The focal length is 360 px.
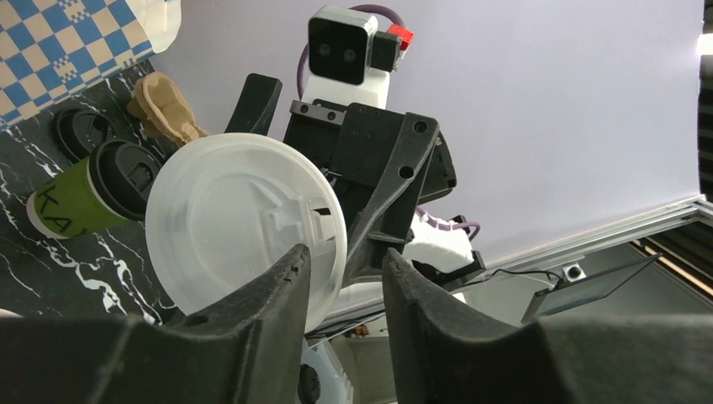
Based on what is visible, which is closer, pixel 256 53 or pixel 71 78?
pixel 71 78

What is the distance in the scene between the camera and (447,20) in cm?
67.3

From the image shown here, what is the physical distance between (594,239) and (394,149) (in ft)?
2.481

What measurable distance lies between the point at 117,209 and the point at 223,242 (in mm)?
254

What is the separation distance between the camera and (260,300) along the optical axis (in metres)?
0.085

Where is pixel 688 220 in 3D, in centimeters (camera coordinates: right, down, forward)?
(72.0, 3.1, 76.3)

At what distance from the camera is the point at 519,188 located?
0.787 m

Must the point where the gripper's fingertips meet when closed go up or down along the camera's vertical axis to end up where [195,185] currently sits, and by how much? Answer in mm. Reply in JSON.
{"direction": "up", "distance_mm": 26}

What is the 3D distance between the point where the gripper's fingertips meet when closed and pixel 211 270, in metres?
0.063

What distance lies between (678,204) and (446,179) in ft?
2.509

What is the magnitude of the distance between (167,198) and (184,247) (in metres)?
0.024

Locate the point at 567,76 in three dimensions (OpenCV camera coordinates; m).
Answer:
(0.421, -0.250, 0.697)

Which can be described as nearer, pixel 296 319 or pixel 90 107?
pixel 296 319

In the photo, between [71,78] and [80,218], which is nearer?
[71,78]

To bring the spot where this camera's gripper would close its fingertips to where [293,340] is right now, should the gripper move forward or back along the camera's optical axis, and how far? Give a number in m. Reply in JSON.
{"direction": "back", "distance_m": 0.039}

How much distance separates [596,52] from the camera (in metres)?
0.680

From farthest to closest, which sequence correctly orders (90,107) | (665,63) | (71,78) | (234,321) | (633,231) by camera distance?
(633,231)
(665,63)
(90,107)
(71,78)
(234,321)

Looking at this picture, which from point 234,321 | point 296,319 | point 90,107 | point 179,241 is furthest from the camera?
point 90,107

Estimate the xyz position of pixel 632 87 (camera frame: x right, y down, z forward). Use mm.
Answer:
(551, -229, 698)

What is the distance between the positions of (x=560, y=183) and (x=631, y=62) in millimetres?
257

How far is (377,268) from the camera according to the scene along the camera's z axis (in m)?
0.212

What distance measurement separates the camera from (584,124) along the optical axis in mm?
728

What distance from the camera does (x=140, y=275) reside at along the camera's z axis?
484mm

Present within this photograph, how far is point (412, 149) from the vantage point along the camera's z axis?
21.2 cm

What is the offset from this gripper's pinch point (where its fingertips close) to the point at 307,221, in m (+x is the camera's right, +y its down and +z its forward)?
(-0.016, -0.011, 0.005)

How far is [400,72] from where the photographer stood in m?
0.709

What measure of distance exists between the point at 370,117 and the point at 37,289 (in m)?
0.372
